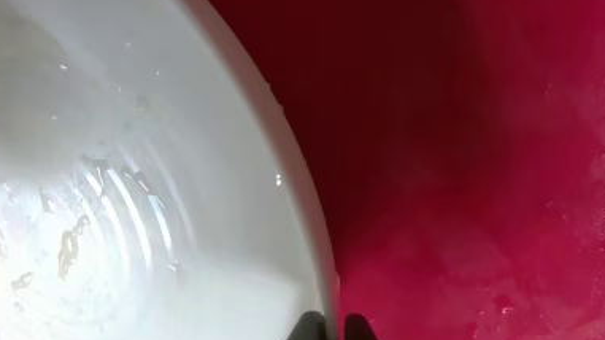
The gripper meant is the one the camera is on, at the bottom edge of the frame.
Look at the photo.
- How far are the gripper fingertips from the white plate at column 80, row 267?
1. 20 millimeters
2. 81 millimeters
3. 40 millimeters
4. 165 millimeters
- 2
